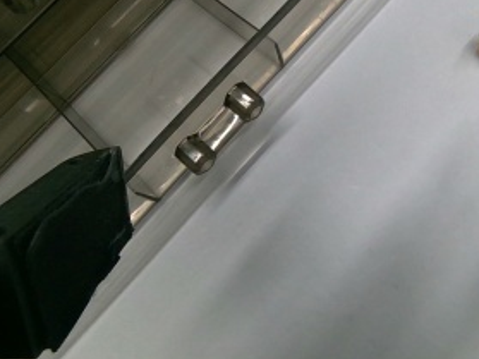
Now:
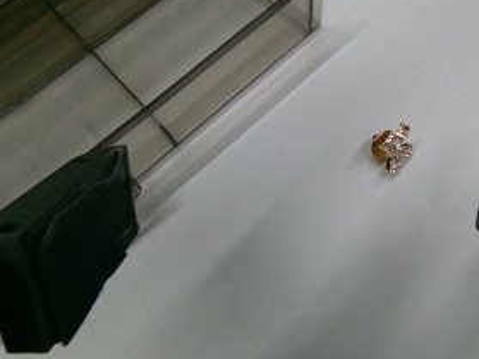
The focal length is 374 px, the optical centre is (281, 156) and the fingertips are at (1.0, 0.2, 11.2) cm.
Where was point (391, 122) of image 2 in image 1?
out of view
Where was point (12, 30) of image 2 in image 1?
out of view
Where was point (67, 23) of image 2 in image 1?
out of view
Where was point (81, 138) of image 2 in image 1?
[189, 71]
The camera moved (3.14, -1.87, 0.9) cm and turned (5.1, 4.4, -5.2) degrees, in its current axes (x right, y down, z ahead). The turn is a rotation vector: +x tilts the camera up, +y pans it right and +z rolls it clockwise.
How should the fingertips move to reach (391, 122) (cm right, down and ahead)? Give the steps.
Same point in image 1: out of view, so can't triangulate
Estimated depth ≈ 14.0 cm
Right of the camera = (x - centre x) * depth / focal length = (391 - 281) * 14.0 / 374 = 4.1 cm
Down from the camera = (y - centre y) * depth / focal length = (122 - 156) * 14.0 / 374 = -1.3 cm
From the fingertips = (right, down, depth) - fingertips = (4.1, -1.3, 14.0) - (1.0, 0.2, 11.2) = (3.1, -1.5, 2.8) cm
Between the fingers? no
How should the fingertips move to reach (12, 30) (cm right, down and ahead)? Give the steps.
Same point in image 1: out of view, so can't triangulate
Estimated depth ≈ 15.5 cm
Right of the camera ≈ -11.3 cm
Down from the camera ≈ -5.3 cm
From the fingertips = (right, down, depth) - fingertips = (-11.3, -5.3, 15.5) - (1.0, 0.2, 11.2) = (-12.3, -5.5, 4.3) cm
Between the fingers? no
